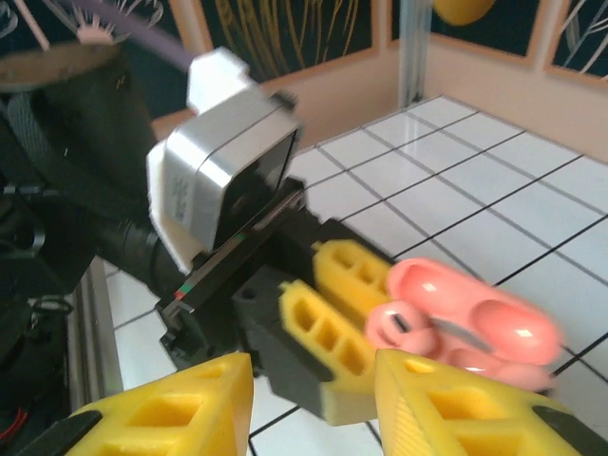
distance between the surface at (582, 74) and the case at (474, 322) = 57 centimeters
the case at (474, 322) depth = 13 centimeters
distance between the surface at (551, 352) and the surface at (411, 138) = 60 centimeters
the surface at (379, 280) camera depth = 16 centimeters
